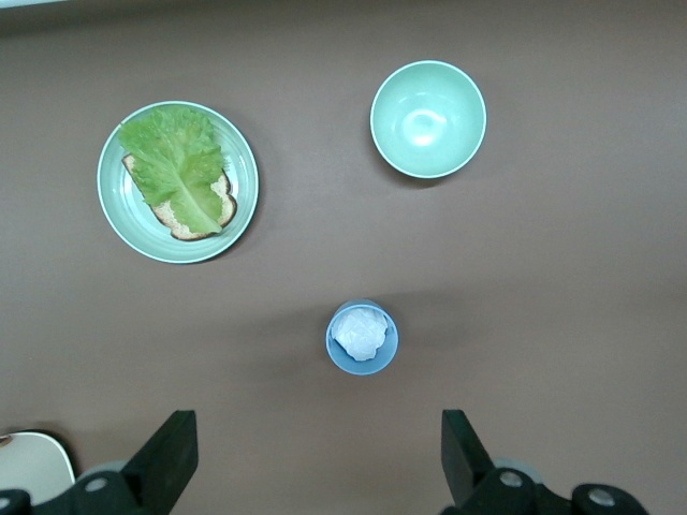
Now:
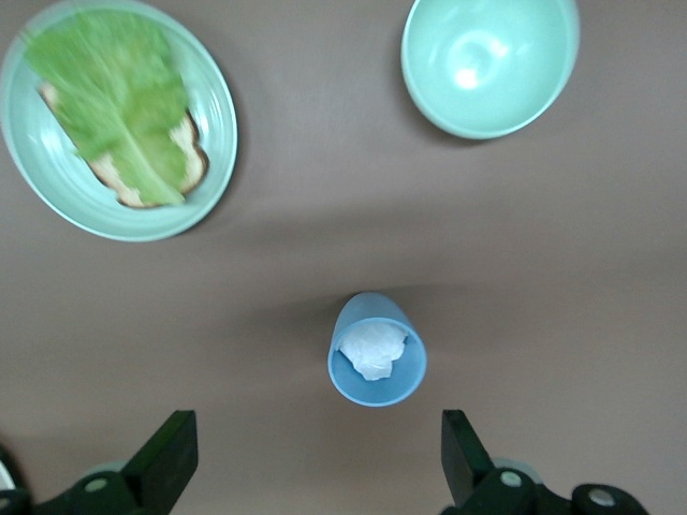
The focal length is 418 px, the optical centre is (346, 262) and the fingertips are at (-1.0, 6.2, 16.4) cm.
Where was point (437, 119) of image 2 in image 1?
[398, 167]
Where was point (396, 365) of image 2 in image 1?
[379, 351]
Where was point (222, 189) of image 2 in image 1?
[247, 224]
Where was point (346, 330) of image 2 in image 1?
[339, 324]
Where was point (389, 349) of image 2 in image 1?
[373, 339]
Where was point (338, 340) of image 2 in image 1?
[334, 331]
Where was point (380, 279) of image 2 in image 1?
[367, 289]
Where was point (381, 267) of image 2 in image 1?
[367, 279]
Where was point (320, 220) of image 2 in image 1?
[319, 245]
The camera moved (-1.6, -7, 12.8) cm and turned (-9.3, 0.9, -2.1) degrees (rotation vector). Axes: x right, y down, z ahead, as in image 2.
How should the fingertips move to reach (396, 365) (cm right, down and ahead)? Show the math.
Match in image 1: (379, 351)
Lens distortion: small
Corrected for the turn = (379, 351) rotated by (9.3, -0.9, 2.1) degrees = (370, 283)
Disparity in y = 283 − 365 = -82 px
Pixels from centre = 283 − 262 = 21 px
Depth = (focal length × move down − pixels from centre × move ahead) ÷ disparity = (418 × (-7) − 21 × 12.8) ÷ (-82) = (-2926 − 268.8) ÷ (-82) = -3194.8 ÷ (-82) = 39.0 cm
Right of the camera = (x − centre x) × depth ÷ focal length = (396 − 346) × 39.0 ÷ 418 = 4.7 cm
Down from the camera = (y − centre y) × depth ÷ focal length = (365 − 262) × 39.0 ÷ 418 = 9.6 cm
From the fingertips = (right, down, depth) − fingertips = (4.7, 9.6, 39.0) − (-1.0, 6.2, 16.4) = (5.7, 3.4, 22.6) cm
Would closing now pinch that exact spot? no
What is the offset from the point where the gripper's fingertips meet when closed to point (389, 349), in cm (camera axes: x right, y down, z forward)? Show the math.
Match in image 1: (373, 339)
Lens distortion: small
Corrected for the turn = (373, 339) rotated by (9.3, -0.9, 2.1) degrees = (364, 271)
Disparity in y = 271 − 349 = -78 px
Pixels from centre = 271 − 262 = 9 px
Depth = (focal length × move down − pixels from centre × move ahead) ÷ disparity = (418 × (-7) − 9 × 12.8) ÷ (-78) = (-2926 − 115.2) ÷ (-78) = -3041.2 ÷ (-78) = 39.0 cm
Right of the camera = (x − centre x) × depth ÷ focal length = (389 − 346) × 39.0 ÷ 418 = 4.0 cm
Down from the camera = (y − centre y) × depth ÷ focal length = (349 − 262) × 39.0 ÷ 418 = 8.1 cm
From the fingertips = (right, down, depth) − fingertips = (4.0, 8.1, 39.0) − (-1.0, 6.2, 16.4) = (5.0, 1.9, 22.6) cm
Would closing now pinch that exact spot? no
